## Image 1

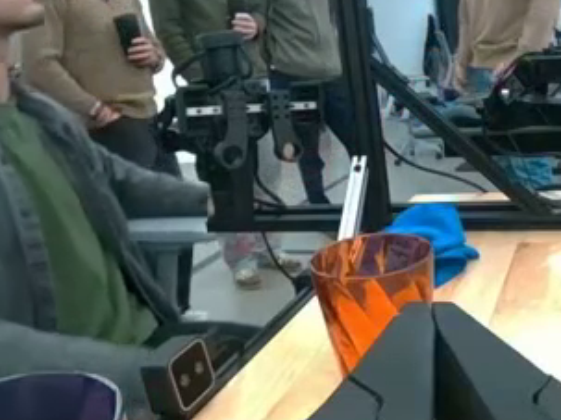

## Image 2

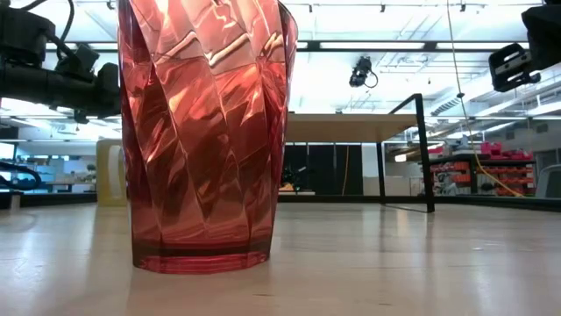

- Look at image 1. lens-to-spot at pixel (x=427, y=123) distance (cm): 78.3
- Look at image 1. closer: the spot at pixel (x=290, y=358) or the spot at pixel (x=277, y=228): spot at pixel (x=290, y=358)
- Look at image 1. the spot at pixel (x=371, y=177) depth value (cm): 79.3
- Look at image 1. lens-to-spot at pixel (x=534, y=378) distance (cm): 6.8
